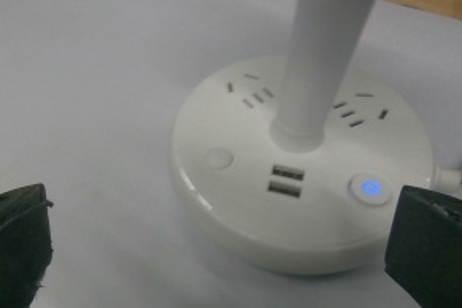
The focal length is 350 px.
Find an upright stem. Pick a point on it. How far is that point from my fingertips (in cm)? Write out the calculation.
Where the fingertips would meet: pixel (209, 197), depth ≈ 11.2 cm
Upright stem: pixel (323, 59), depth ≈ 11.6 cm
Forward = object depth − fingertip depth = 11.6 − 11.2 = 0.4 cm
Right of the fingertips ≈ 3.9 cm
Down from the fingertips ≈ -4.6 cm
Straight-line distance = √(forward² + right² + down²) = √(0.4² + 3.9² + (-4.6)²) = 6.0 cm
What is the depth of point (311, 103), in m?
0.133
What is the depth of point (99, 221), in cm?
17.5
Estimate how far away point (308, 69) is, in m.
0.120
